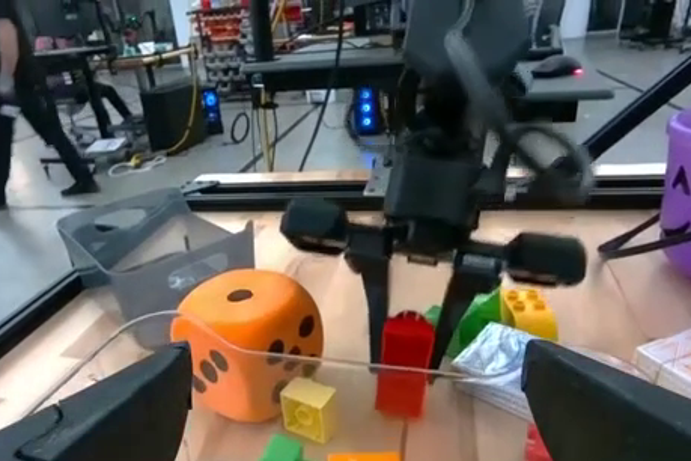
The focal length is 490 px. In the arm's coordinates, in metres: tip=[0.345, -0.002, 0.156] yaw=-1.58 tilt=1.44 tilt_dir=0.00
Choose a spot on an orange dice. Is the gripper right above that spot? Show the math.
Orange dice: pixel (249, 309)
Where the gripper would land: below the image
Error right in the image ≈ -0.063 m
Error up in the image ≈ 0.183 m
Image right, in the arm's axes = (cos(yaw), sin(yaw)) = (cos(-1.58), sin(-1.58)) = (-0.009, -1.000)
Image up, in the arm's axes = (-sin(yaw), cos(yaw)) = (1.000, -0.009)
Move = error right · image right + error up · image up = -0.063 · (-0.009, -1.000) + 0.183 · (1.000, -0.009) = (0.184, 0.061) m
New position = tip + move = (0.345, -0.002) + (0.184, 0.061) = (0.529, 0.059) m
Distance to move = √(0.184² + 0.061²) = 0.194 m
Lined up (within 0.02 m)? 0.194 ≥ 0.02, so no
